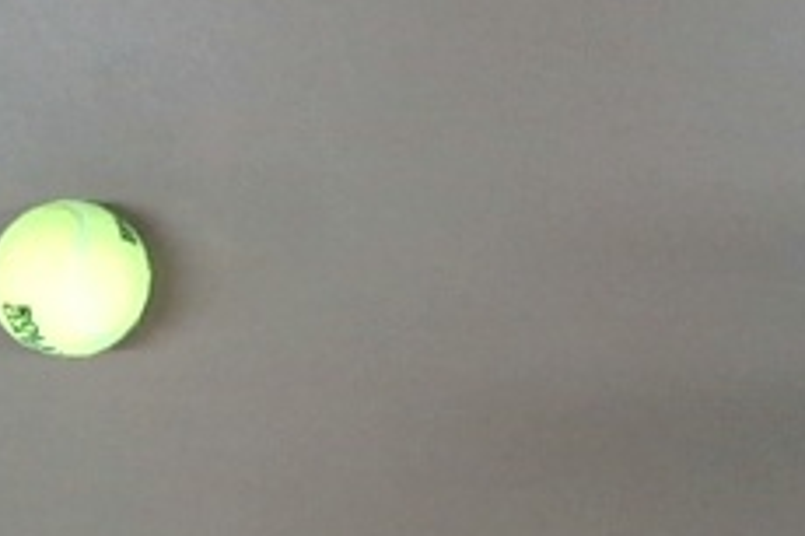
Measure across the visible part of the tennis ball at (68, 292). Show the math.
True span ~ 6.5 cm
Opposite edges: (68, 201), (68, 355)
Apparent span = 355 - 201 = 154 px
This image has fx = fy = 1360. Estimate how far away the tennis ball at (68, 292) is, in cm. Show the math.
Distance = focal length * true span / apparent span = 1360 * 6.5 / 154 = 57.4 cm
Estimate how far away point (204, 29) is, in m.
0.612
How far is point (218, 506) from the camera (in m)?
0.634
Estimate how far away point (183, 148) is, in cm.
61.7
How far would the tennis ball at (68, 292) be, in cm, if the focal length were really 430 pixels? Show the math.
Distance = focal length * true span / apparent span = 430 * 6.5 / 154 = 18.1 cm
